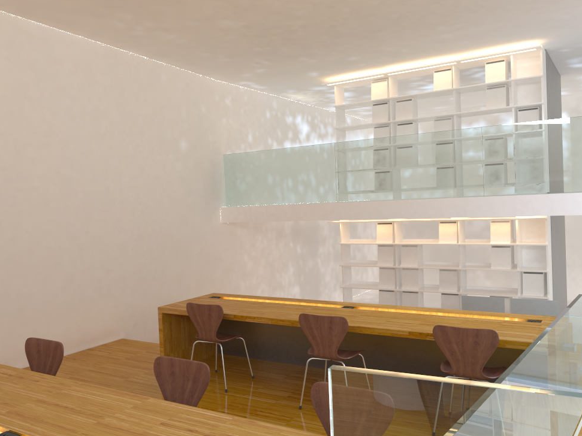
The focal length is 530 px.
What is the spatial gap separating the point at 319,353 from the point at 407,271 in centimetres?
410

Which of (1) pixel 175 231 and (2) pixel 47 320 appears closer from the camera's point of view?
(2) pixel 47 320

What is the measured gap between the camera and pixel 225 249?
7776 millimetres

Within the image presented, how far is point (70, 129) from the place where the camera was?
564cm

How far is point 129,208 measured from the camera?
6286 mm

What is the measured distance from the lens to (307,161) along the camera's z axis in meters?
7.01

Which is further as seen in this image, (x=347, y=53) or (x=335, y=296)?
(x=335, y=296)

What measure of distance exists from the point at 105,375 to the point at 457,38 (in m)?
5.18

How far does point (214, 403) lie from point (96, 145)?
3.32m

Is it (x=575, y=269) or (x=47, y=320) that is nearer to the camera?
(x=47, y=320)

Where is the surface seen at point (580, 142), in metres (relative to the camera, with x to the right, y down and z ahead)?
(2.91, -0.76, 5.31)

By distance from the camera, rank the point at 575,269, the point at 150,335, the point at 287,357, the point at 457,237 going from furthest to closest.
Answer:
the point at 575,269, the point at 457,237, the point at 150,335, the point at 287,357

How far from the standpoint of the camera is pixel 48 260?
17.7 ft

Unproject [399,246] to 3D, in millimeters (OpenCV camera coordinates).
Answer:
(1574, 413, 7693)

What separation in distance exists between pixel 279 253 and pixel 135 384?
15.3ft

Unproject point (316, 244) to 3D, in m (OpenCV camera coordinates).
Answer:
(0.49, 0.51, 10.06)

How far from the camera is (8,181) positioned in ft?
16.6

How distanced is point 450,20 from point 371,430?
17.7 ft

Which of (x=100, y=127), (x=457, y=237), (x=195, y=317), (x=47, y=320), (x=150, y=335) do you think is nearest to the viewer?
(x=195, y=317)

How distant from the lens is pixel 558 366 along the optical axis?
9.46 ft

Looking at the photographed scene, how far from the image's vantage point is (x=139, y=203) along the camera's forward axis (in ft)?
21.1

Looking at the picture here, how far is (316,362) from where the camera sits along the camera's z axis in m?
4.74

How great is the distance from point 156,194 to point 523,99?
16.0 ft
